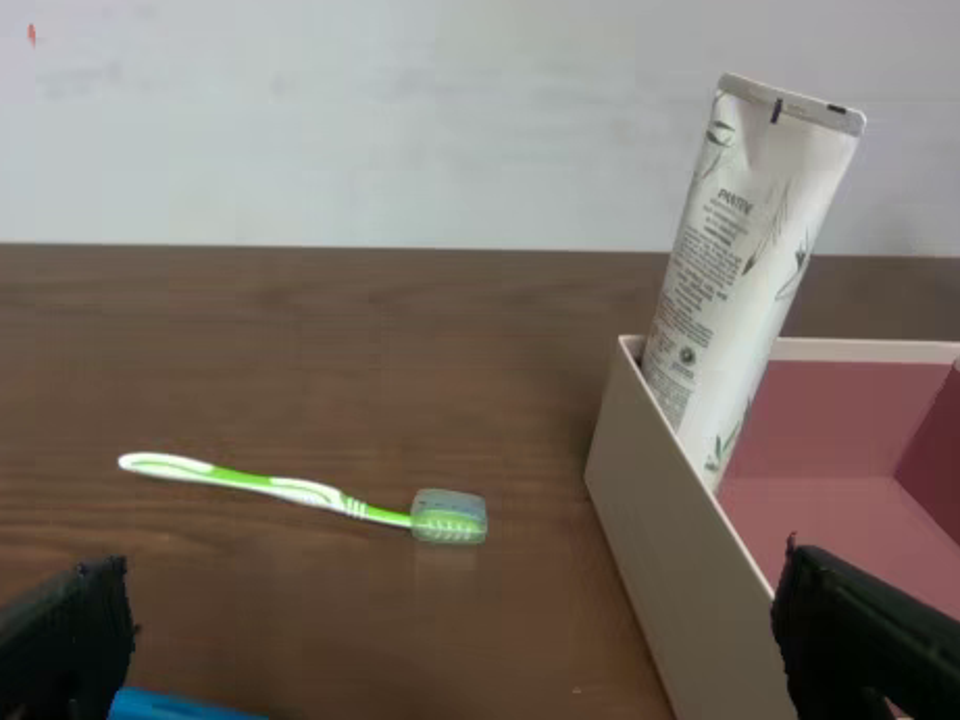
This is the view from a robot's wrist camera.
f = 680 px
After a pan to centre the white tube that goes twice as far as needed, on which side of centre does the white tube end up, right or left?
Left
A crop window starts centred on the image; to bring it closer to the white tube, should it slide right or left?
Right
